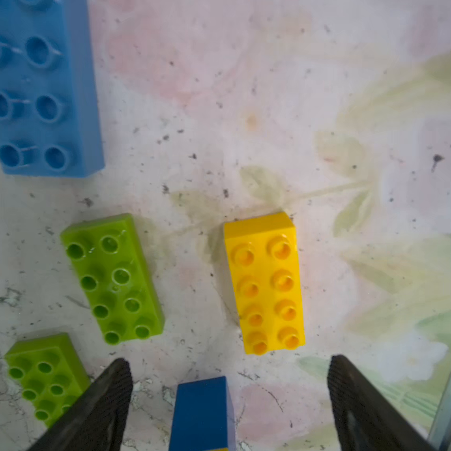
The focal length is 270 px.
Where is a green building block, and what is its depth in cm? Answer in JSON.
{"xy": [102, 246], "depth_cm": 12.1}
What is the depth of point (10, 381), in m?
0.165
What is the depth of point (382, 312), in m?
0.158
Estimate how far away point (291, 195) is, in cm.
13.1
